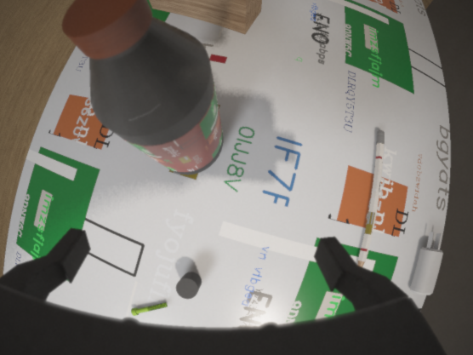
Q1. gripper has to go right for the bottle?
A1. No

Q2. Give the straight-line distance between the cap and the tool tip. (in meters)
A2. About 0.092 m from the cap.

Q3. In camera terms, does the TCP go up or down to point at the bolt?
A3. Shift down.

